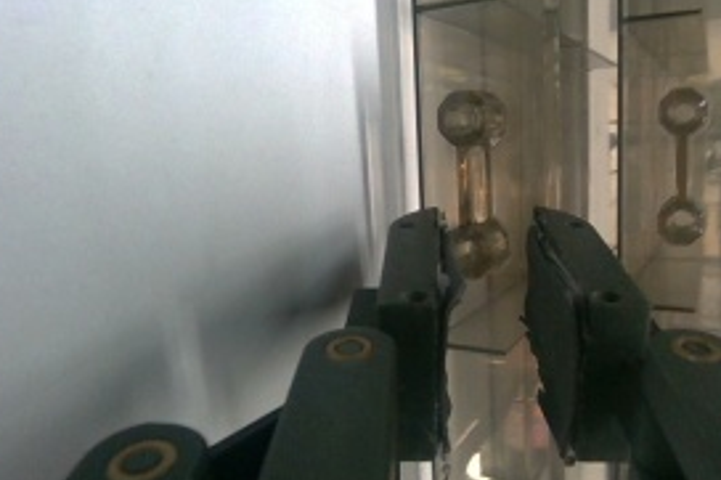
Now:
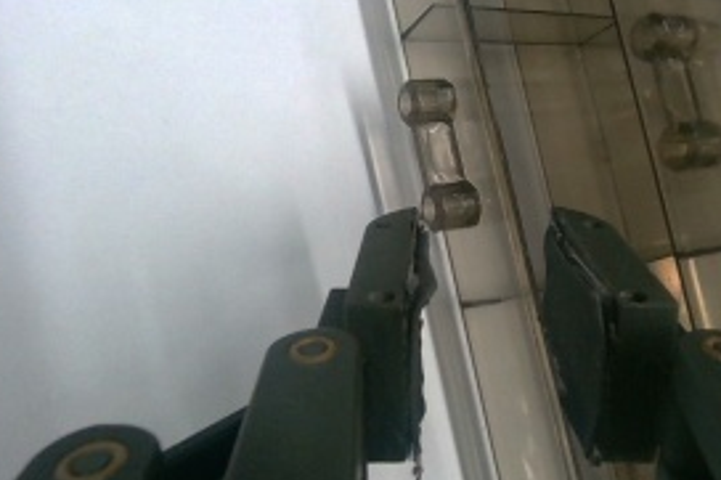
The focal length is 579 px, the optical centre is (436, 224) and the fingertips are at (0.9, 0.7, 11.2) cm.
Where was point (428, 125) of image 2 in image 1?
[471, 149]
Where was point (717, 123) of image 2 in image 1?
[703, 203]
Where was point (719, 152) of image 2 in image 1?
[699, 231]
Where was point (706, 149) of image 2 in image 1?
[686, 230]
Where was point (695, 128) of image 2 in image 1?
[686, 210]
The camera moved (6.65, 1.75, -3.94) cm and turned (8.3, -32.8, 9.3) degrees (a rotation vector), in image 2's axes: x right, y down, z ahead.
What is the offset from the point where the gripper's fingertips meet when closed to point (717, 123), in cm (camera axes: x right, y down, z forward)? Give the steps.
In image 1: (703, 203)
Lens distortion: small
Corrected for the turn = (703, 203) rotated by (-8.3, 32.8, -9.3) degrees = (1338, 192)
Parallax in x = 1338 − 717 = 621 px
Pixels from centre = 1338 − 436 = 902 px
Depth = (focal length × move right − pixels from centre × move ahead) ÷ parallax = (579 × 6.65 − 902 × (-3.94)) ÷ 621 = (3850.35 − (-3553.88)) ÷ 621 = 7404.23 ÷ 621 = 11.9 cm
Right of the camera = (x − centre x) × depth ÷ focal length = (717 − 436) × 11.9 ÷ 579 = 5.8 cm
Down from the camera = (y − centre y) × depth ÷ focal length = (123 − 224) × 11.9 ÷ 579 = -2.1 cm
From the fingertips = (right, down, depth) − fingertips = (5.8, -2.1, 11.9) − (0.9, 0.7, 11.2) = (4.9, -2.8, 0.7) cm
Between the fingers? no
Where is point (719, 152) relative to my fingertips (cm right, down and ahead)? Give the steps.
In image 1: (699, 231)
Lens distortion: small
Corrected for the turn = (699, 231) rotated by (-8.3, 32.8, -9.3) degrees = (1345, 239)
Parallax in x = 1345 − 719 = 626 px
Pixels from centre = 1345 − 436 = 909 px
Depth = (focal length × move right − pixels from centre × move ahead) ÷ parallax = (579 × 6.65 − 909 × (-3.94)) ÷ 626 = (3850.35 − (-3581.46)) ÷ 626 = 7431.81 ÷ 626 = 11.9 cm
Right of the camera = (x − centre x) × depth ÷ focal length = (719 − 436) × 11.9 ÷ 579 = 5.8 cm
Down from the camera = (y − centre y) × depth ÷ focal length = (152 − 224) × 11.9 ÷ 579 = -1.5 cm
From the fingertips = (right, down, depth) − fingertips = (5.8, -1.5, 11.9) − (0.9, 0.7, 11.2) = (4.9, -2.2, 0.7) cm
Between the fingers? no
